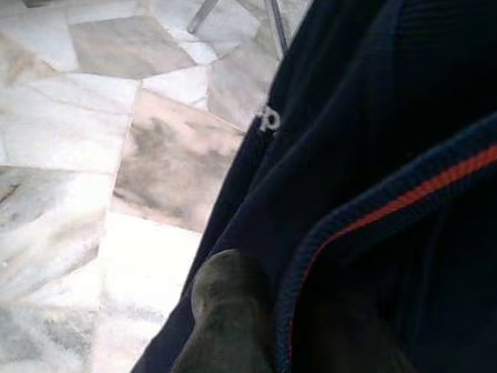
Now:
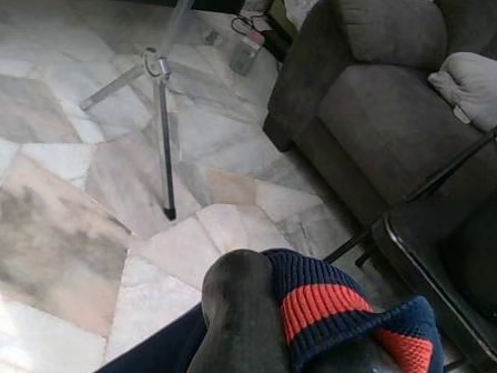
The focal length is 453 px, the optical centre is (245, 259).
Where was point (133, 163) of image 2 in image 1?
[250, 74]
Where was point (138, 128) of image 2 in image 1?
[248, 37]
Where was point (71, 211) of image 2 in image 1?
[199, 133]
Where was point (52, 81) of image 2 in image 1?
[157, 12]
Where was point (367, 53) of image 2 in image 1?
out of view
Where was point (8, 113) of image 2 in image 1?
[124, 54]
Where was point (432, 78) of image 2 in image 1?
out of view
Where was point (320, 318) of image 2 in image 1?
on the gripper
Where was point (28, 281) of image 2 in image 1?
[173, 204]
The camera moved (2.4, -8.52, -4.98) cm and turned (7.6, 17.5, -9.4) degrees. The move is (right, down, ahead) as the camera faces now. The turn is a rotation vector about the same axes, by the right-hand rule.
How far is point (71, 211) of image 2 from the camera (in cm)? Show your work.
Same point in image 1: (199, 133)
Lens distortion: small
Corrected for the turn = (199, 133) rotated by (-7.6, -17.5, 9.4) degrees = (72, 171)
Parallax in y = 171 - 211 = -40 px
Pixels from centre = 171 - 259 = -88 px
Depth = (focal length × move down - pixels from centre × move ahead) / parallax = (453 × (-8.52) - (-88) × (-4.98)) / (-40) = (-3859.56 - 438.24) / (-40) = -4297.8 / (-40) = 107.4 cm
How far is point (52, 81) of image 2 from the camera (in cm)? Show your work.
Same point in image 1: (157, 12)
Lens distortion: small
Corrected for the turn = (157, 12) rotated by (-7.6, -17.5, 9.4) degrees = (52, 43)
Parallax in y = 43 - 81 = -38 px
Pixels from centre = 43 - 259 = -216 px
Depth = (focal length × move down - pixels from centre × move ahead) / parallax = (453 × (-8.52) - (-216) × (-4.98)) / (-38) = (-3859.56 - 1075.68) / (-38) = -4935.24 / (-38) = 129.9 cm
